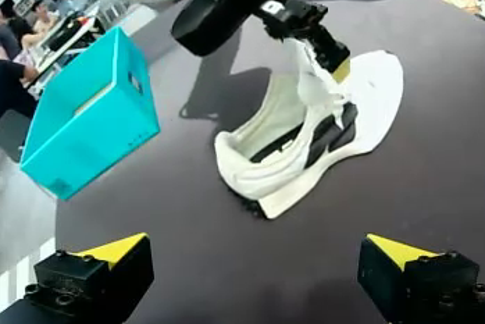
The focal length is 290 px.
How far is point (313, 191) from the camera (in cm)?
36.5
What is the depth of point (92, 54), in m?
0.737
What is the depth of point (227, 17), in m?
0.217
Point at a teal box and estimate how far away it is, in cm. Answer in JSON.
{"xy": [96, 113], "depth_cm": 47.5}
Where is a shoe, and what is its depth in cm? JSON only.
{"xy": [314, 121], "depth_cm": 31.7}
